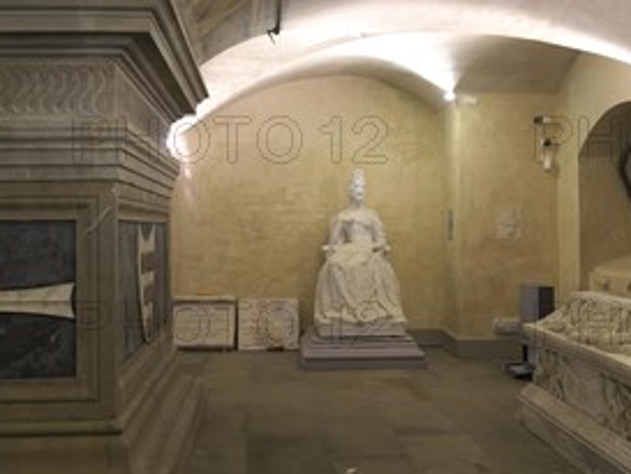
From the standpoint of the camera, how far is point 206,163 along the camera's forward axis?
1092 centimetres

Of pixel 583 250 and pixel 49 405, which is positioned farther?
pixel 583 250

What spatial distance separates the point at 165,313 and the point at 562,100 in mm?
6035

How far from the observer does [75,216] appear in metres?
3.74

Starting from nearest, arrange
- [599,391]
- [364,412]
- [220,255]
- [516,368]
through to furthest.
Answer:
1. [599,391]
2. [364,412]
3. [516,368]
4. [220,255]

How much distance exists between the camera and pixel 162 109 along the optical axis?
201 inches

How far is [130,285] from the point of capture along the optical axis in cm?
439

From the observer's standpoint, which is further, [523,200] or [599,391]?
[523,200]

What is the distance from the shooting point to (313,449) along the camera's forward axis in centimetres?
547

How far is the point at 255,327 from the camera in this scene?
410 inches

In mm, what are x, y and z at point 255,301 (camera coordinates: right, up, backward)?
(-765, -813, -10412)

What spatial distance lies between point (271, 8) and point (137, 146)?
2746 millimetres

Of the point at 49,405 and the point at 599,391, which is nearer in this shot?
the point at 49,405

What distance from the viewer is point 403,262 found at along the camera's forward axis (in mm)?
11043

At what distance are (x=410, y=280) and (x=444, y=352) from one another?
113 centimetres

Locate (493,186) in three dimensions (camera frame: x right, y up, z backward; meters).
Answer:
(2.15, 0.62, -9.96)

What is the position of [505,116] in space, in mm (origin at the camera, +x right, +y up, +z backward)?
(2301, 1468, -9960)

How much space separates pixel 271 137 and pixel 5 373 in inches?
298

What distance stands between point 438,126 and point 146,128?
700cm

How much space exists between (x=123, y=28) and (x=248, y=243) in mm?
7446

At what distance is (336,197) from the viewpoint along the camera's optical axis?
36.1 ft

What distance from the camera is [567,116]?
9.62m

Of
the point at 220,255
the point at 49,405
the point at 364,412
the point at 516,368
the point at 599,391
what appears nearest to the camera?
the point at 49,405
